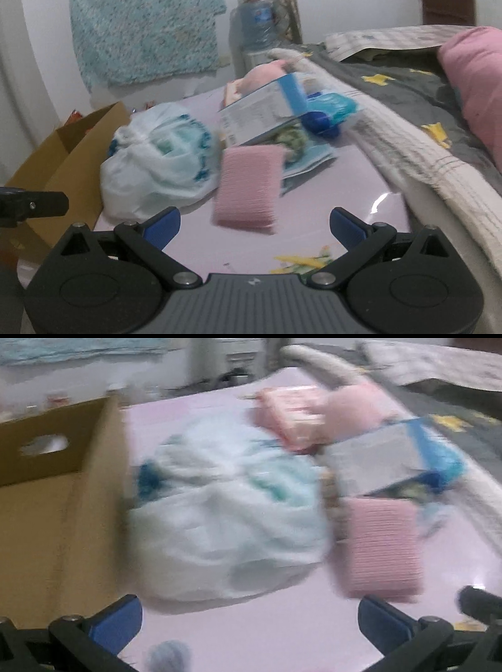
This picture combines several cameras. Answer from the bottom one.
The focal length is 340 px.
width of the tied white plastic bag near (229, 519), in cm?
19.0 centimetres
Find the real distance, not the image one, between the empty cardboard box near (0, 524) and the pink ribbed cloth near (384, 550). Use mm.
525 millimetres
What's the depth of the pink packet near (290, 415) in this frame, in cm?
50.7 centimetres
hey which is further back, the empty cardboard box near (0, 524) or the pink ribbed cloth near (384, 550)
the empty cardboard box
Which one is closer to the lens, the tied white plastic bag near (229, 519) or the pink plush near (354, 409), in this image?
the tied white plastic bag
